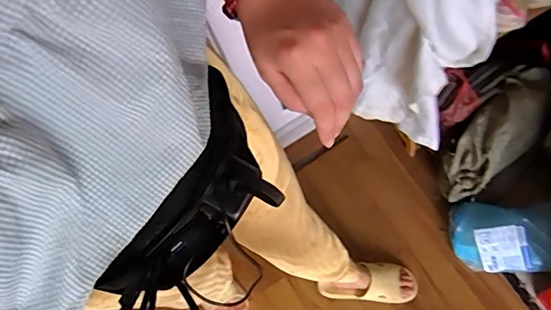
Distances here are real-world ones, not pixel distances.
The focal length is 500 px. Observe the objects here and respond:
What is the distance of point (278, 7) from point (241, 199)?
0.173 metres

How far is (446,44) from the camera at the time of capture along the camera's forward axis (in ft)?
2.832

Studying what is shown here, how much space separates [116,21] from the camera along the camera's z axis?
0.307 meters

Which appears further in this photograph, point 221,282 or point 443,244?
point 443,244

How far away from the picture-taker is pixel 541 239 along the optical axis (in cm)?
109.2

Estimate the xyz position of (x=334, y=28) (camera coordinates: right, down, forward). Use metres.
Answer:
(0.045, -0.090, 0.366)

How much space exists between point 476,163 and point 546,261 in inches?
11.72

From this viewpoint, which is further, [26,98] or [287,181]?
[287,181]

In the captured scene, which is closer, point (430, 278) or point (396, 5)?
point (396, 5)

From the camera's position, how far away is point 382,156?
55.87 inches

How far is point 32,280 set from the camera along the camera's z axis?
13.66 inches

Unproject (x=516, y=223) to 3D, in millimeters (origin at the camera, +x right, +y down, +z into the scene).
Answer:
(586, 164, 1127)

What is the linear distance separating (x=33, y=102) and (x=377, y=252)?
113.1 centimetres

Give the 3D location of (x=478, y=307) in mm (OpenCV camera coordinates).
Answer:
(531, 398, 1211)

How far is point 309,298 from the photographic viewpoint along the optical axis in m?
1.288

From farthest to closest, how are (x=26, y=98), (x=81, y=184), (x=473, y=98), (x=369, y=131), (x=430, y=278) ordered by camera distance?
(x=369, y=131), (x=430, y=278), (x=473, y=98), (x=81, y=184), (x=26, y=98)

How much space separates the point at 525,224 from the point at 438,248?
24.6cm

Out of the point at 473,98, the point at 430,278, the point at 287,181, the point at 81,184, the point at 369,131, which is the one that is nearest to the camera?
the point at 81,184

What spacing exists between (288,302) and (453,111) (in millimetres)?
642

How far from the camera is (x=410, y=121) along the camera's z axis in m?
1.147

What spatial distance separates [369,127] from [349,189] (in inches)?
8.01

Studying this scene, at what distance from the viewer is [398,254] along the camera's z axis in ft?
4.266

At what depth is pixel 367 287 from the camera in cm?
122.0
